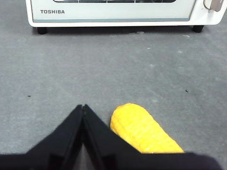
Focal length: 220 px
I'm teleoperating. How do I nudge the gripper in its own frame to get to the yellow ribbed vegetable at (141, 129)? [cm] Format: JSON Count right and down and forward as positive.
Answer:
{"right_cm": 5.3, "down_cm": 5.1, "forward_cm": 6.1}
